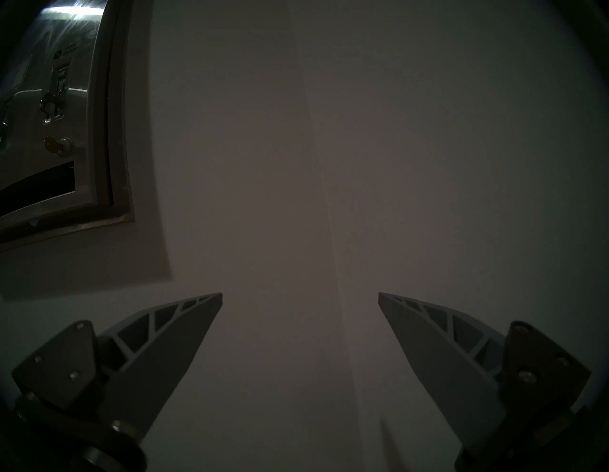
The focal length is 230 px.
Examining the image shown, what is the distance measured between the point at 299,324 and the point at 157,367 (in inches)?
10.49

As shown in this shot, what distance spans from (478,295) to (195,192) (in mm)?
353

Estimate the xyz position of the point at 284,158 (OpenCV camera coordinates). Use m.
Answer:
(-0.022, -0.102, 0.310)

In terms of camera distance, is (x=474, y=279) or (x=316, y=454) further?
(x=316, y=454)

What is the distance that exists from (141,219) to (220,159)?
12.6cm

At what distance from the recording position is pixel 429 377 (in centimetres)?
7.4

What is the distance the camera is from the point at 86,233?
0.258 m

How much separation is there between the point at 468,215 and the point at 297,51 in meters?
0.322

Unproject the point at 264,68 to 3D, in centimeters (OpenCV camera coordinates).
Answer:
(-5.1, -23.3, 30.2)

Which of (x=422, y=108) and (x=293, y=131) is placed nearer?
(x=422, y=108)

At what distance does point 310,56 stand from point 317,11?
8.6 centimetres

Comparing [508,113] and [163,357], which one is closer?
[163,357]

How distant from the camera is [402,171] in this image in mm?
273

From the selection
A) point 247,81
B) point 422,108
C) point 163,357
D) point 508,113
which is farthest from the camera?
point 247,81

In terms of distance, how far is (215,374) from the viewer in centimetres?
29.2

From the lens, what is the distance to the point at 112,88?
255mm

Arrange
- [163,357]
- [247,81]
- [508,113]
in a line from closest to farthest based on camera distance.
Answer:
1. [163,357]
2. [508,113]
3. [247,81]

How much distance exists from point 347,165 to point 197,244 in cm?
21.4

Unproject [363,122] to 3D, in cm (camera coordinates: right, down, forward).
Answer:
(7.7, -13.7, 27.5)

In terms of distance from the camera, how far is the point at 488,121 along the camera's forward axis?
0.672 ft

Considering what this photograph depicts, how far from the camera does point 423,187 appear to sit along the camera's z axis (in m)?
0.267

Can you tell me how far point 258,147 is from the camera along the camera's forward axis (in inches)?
11.91

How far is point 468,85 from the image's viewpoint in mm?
210
